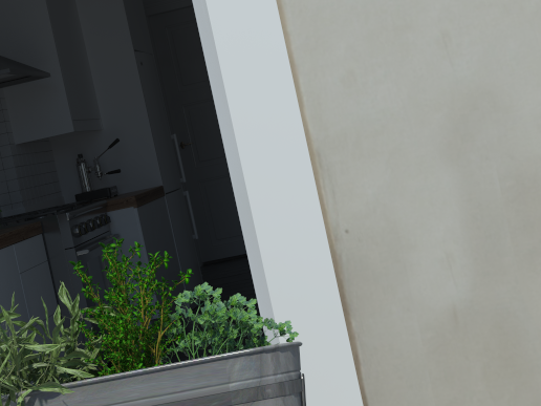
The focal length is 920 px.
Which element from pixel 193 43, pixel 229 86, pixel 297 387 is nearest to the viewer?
pixel 297 387

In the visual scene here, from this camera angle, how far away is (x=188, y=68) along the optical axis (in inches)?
332

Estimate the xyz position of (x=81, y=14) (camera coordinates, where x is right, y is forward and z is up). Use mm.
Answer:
(-1278, 6150, 1275)

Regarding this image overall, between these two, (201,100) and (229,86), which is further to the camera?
(201,100)

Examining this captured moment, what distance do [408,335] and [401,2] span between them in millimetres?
809

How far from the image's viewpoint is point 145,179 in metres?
6.22

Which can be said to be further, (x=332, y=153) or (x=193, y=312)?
(x=193, y=312)

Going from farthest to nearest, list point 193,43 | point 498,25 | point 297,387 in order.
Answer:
point 193,43 → point 498,25 → point 297,387

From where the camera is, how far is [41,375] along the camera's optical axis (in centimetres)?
149

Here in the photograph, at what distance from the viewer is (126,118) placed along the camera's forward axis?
6191mm

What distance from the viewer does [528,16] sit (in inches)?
86.1

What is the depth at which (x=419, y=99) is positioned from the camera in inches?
87.8

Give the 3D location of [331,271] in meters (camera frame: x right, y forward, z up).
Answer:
(0.16, 2.38, -0.17)

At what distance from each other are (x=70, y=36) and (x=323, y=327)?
4.01 m

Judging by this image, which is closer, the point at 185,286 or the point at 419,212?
the point at 419,212

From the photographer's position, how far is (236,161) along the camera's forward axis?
8.20 feet

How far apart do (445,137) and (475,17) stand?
0.98ft

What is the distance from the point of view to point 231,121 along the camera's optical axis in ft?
8.17

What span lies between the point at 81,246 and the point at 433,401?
116 inches

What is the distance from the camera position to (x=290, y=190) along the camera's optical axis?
2.37m

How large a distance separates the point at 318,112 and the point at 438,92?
0.29m

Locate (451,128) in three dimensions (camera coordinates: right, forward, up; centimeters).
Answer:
(44, 223, 18)

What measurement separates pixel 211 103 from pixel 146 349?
712 cm
